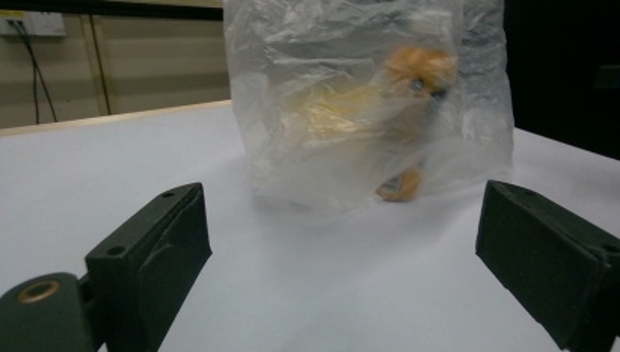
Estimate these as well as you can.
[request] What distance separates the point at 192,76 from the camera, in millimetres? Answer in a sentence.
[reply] The z-distance from the camera to the point at 192,76 is 1565mm.
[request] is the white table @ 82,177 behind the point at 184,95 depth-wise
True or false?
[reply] False.
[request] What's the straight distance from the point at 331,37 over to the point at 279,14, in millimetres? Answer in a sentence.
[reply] The Euclidean distance from the point at 331,37 to the point at 279,14 measures 40mm.
